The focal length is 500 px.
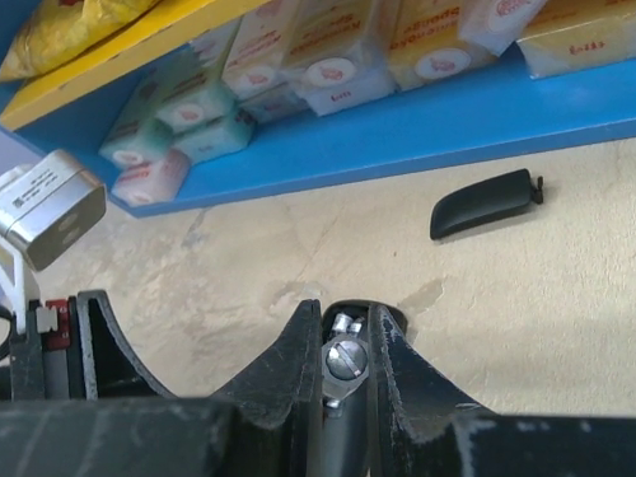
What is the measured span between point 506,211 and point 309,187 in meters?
0.157

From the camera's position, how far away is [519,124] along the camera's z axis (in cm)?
26.0

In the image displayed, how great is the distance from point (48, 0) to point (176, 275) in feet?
0.738

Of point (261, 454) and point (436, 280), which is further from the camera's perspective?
point (436, 280)

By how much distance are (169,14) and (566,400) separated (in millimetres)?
264

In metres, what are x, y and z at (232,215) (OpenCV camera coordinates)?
(-0.068, -0.018, 0.407)

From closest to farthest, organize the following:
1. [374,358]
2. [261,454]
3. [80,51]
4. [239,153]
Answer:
1. [261,454]
2. [374,358]
3. [80,51]
4. [239,153]

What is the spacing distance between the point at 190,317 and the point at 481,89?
0.821 ft

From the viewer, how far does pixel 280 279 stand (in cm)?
33.0

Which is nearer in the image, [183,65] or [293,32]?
[293,32]

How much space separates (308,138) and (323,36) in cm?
7.9

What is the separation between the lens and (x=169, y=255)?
0.435 m

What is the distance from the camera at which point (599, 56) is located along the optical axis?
240mm

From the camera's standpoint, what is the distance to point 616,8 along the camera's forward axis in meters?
0.223

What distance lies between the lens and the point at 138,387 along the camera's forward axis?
0.202 metres

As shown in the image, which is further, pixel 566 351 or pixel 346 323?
pixel 346 323

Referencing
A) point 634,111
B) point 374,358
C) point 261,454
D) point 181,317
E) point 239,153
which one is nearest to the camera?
point 261,454

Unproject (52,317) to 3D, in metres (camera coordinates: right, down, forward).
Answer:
(-0.098, 0.029, 0.190)

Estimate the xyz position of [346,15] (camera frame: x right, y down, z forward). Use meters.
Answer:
(0.018, -0.138, 0.314)

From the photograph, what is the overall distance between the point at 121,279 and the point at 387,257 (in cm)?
28.4

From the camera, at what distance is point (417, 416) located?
0.233 feet

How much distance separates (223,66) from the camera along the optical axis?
39.6cm

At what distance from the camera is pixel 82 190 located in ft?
0.687
